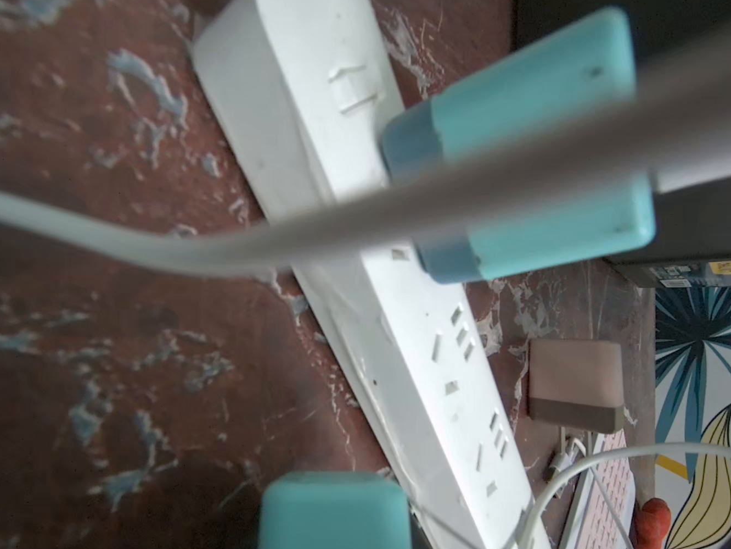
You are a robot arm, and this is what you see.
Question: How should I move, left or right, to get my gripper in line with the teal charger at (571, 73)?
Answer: right

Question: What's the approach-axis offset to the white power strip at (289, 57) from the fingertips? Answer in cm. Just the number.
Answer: 2.3

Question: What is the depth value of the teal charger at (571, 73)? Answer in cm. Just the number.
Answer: 6.3

